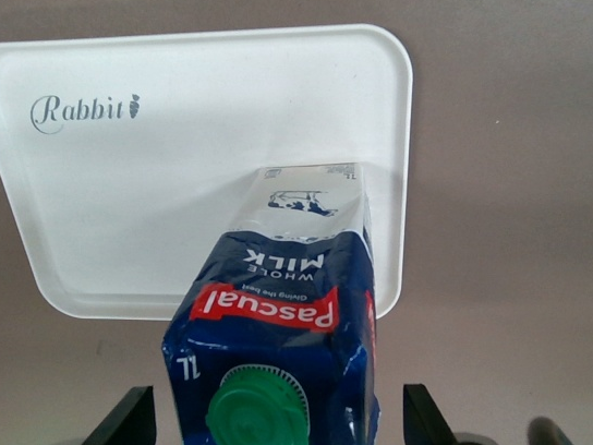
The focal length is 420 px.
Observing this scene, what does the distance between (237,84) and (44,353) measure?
0.324 metres

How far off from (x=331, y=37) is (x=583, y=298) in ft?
0.909

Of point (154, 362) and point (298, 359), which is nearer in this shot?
point (298, 359)

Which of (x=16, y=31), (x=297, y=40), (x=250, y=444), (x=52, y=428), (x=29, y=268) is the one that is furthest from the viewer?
(x=52, y=428)

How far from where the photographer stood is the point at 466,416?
382mm

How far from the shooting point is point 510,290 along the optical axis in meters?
0.330

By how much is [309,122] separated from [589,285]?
0.825 feet

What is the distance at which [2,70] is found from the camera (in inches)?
12.05

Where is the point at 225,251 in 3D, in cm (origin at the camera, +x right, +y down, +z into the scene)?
(-3.2, 1.3, 19.0)

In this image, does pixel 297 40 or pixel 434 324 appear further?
pixel 434 324

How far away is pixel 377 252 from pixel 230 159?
0.132 meters

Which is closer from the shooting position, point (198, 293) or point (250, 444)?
point (250, 444)

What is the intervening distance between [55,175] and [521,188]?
35.3 cm

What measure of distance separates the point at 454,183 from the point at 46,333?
38.7 cm

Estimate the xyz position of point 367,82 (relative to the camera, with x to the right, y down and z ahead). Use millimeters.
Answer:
(47, -93, 282)

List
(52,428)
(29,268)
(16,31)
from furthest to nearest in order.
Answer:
(52,428) → (29,268) → (16,31)

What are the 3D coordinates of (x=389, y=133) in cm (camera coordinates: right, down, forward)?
(6.5, -6.1, 29.2)

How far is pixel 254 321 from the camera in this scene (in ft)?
0.480

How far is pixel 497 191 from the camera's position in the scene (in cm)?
30.2

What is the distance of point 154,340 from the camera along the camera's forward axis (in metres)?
0.386

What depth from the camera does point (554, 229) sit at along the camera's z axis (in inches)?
12.12

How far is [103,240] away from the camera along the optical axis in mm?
351

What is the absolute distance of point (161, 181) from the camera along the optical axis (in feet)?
1.070
